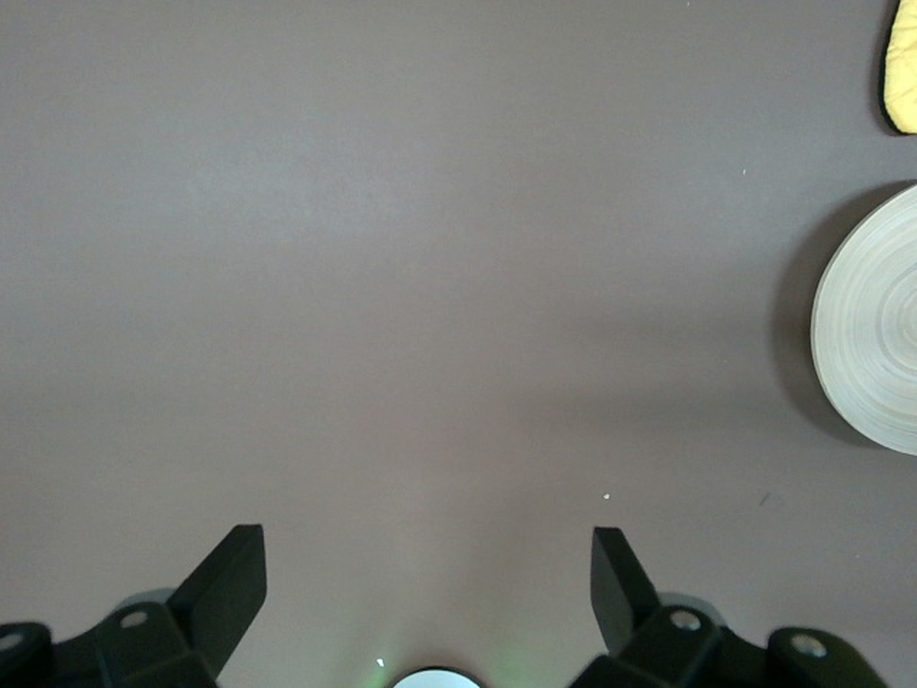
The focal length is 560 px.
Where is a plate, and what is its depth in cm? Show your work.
Position in the image: (864, 311)
Edge pixels: (863, 221), (863, 433)
Apparent size = 433 - 221 = 212 px
Physical size ~ 23.7 cm
Depth = focal length * physical size / apparent size = 560 * 23.7 / 212 = 62.6 cm
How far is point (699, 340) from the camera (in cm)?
62.6
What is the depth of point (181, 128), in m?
0.600
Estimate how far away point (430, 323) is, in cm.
63.0
